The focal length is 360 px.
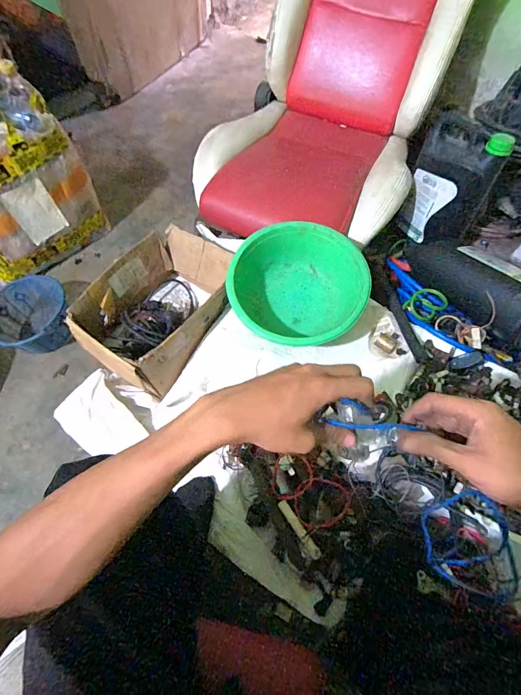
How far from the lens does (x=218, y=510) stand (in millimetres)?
728

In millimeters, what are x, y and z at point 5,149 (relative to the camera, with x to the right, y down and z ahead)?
(-534, -415, 751)

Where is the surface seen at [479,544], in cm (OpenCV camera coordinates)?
(35.8, 32.1, 58.5)

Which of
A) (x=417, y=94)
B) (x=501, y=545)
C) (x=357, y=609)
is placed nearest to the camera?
(x=501, y=545)

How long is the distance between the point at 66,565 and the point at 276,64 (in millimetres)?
1173

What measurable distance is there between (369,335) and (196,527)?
1.738ft

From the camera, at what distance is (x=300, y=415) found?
0.29 metres

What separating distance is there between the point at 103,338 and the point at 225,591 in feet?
1.85

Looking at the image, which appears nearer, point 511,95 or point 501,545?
point 501,545

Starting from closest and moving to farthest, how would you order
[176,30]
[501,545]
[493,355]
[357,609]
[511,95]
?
[501,545] < [357,609] < [493,355] < [511,95] < [176,30]

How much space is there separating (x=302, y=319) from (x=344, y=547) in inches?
17.85

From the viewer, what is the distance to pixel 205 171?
0.89 meters

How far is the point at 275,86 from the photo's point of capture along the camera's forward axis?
100.3 centimetres

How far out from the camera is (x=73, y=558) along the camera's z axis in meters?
0.26

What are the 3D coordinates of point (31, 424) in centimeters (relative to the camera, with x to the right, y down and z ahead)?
(-50.6, 17.0, 79.3)

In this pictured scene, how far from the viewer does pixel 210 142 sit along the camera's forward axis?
0.90 meters

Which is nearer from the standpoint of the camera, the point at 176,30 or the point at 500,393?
the point at 500,393

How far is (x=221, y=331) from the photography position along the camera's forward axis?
2.487ft

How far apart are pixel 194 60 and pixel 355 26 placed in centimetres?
90.5

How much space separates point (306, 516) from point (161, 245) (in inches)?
25.40

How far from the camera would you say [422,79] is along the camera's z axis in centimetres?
87.6

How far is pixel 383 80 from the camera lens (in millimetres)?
953

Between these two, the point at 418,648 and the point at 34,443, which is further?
the point at 34,443
